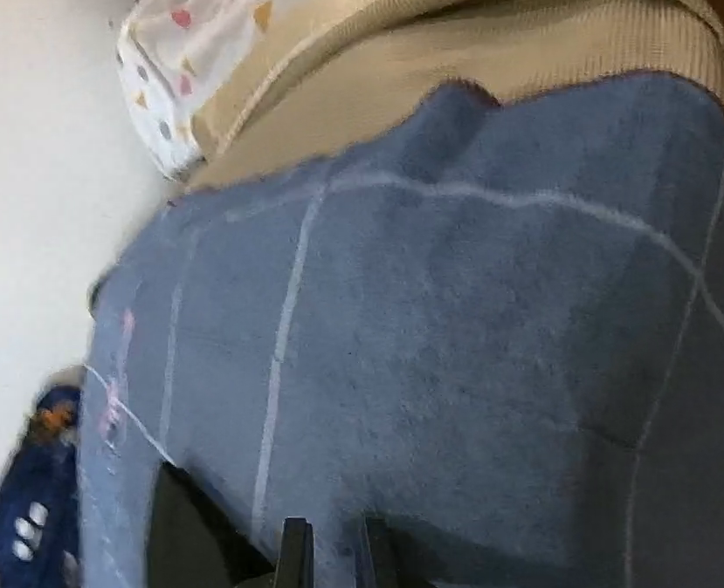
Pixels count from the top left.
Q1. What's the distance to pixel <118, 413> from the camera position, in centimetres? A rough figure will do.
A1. Approximately 37 centimetres.

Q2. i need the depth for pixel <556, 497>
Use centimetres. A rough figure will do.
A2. Approximately 10 centimetres.

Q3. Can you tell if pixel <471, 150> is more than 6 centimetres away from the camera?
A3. Yep.

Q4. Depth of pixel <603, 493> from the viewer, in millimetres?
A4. Approximately 95 millimetres.

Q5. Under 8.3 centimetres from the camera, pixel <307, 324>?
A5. Nope.

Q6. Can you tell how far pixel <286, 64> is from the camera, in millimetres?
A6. Approximately 386 millimetres.

